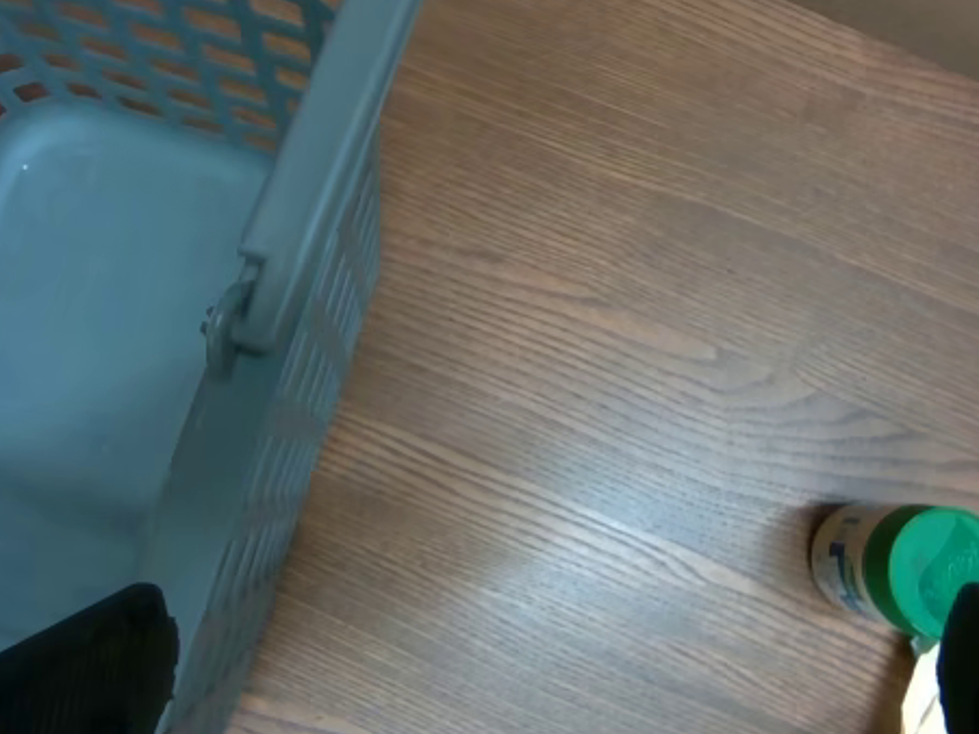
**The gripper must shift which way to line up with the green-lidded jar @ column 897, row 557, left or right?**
Hmm, right.

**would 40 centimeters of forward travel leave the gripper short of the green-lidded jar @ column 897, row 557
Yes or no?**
no

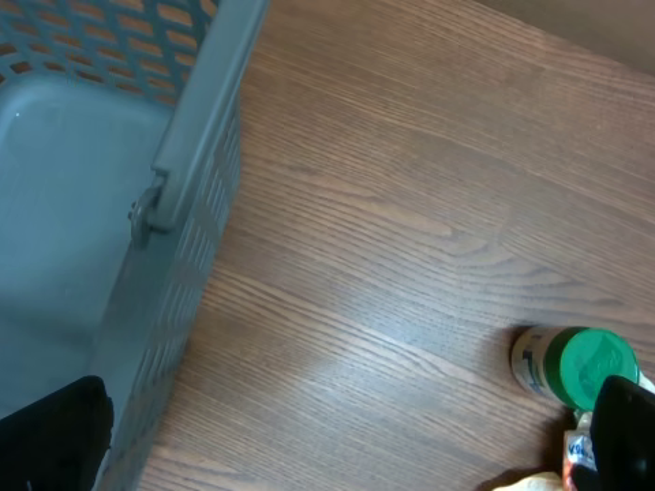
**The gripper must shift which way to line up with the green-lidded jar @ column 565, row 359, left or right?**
Hmm, right.

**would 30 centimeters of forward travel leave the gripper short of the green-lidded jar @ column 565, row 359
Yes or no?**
no

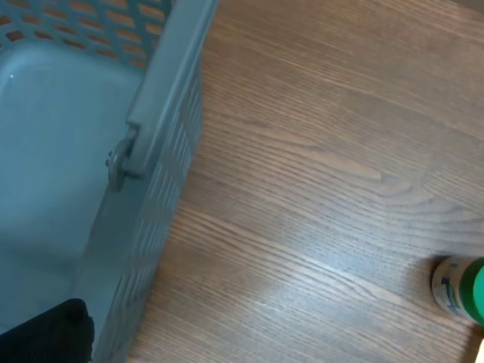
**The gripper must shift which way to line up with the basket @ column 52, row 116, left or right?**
Hmm, left.

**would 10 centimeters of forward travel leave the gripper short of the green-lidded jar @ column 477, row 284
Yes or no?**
yes

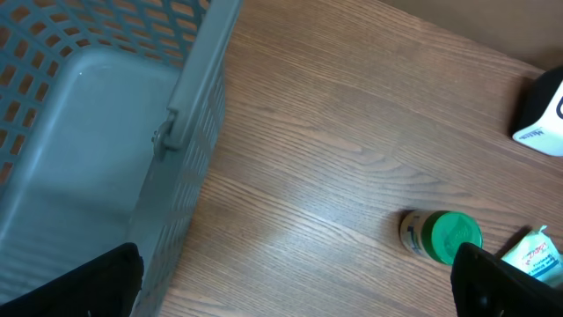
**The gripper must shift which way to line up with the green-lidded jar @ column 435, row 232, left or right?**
Hmm, right.

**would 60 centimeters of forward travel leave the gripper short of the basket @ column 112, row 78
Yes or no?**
no

